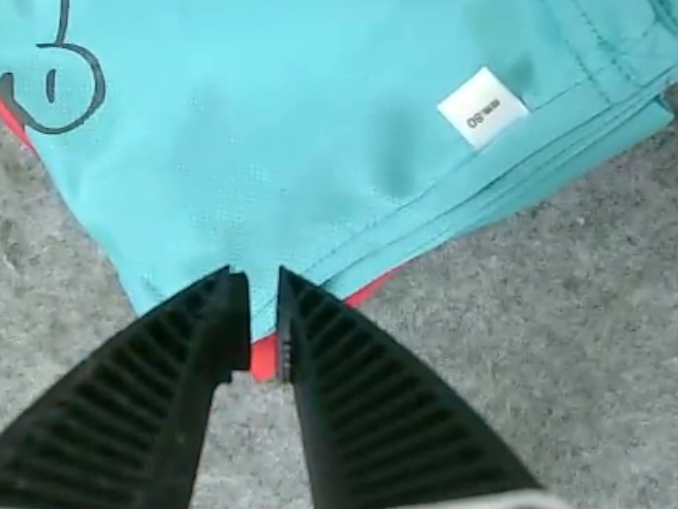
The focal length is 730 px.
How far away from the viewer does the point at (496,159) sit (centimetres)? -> Roughly 17.5 cm.
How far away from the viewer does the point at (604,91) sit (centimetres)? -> Roughly 16.2 cm.
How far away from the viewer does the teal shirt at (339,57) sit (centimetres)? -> Roughly 18.2 cm.
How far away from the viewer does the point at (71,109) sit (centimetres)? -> Roughly 20.7 cm.
